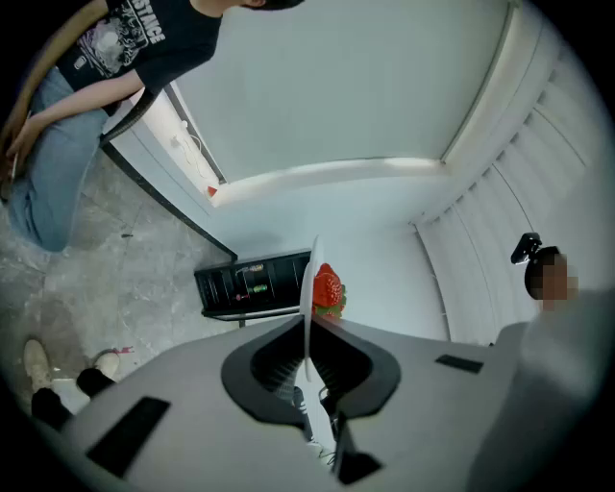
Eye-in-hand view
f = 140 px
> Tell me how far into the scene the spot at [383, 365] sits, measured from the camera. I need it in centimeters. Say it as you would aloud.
five centimetres
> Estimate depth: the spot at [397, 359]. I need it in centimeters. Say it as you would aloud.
five centimetres
